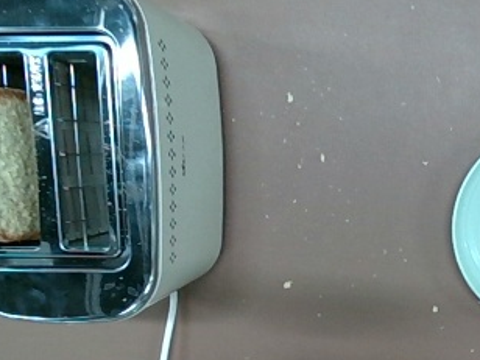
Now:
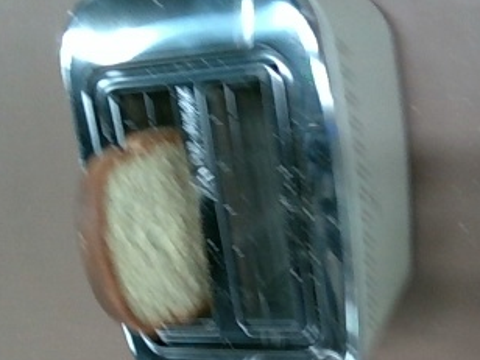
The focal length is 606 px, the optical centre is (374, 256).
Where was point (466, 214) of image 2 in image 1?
[270, 206]
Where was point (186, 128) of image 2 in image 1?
[33, 87]
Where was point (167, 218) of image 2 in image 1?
[9, 157]
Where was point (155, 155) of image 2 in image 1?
[5, 105]
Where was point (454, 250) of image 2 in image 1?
[260, 235]
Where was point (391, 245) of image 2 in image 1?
[200, 212]
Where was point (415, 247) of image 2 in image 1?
[228, 232]
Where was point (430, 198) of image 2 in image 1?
[242, 192]
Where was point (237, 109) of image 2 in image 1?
[77, 79]
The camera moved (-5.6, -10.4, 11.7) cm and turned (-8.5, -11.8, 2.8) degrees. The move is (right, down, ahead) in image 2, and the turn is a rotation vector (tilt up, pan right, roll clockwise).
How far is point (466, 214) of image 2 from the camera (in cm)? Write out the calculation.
Same point in image 1: (270, 206)
Lens distortion: small
Corrected for the turn = (270, 206) rotated by (8.5, 11.8, -2.8) degrees = (391, 117)
Parallax in y = 117 - 214 = -97 px
Pixels from centre = 117 - 256 = -139 px
Depth = (focal length * move down - pixels from centre * move ahead) / parallax = (606 * (-10.4) - (-139) * 11.7) / (-97) = (-6302.4 - (-1626.3)) / (-97) = -4676.1 / (-97) = 48.2 cm
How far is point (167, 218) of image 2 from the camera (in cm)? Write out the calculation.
Same point in image 1: (9, 157)
Lens distortion: small
Corrected for the turn = (9, 157) rotated by (8.5, 11.8, -2.8) degrees = (148, 90)
Parallax in y = 90 - 218 = -128 px
Pixels from centre = 90 - 256 = -166 px
Depth = (focal length * move down - pixels from centre * move ahead) / parallax = (606 * (-10.4) - (-166) * 11.7) / (-128) = (-6302.4 - (-1942.2)) / (-128) = -4360.2 / (-128) = 34.1 cm
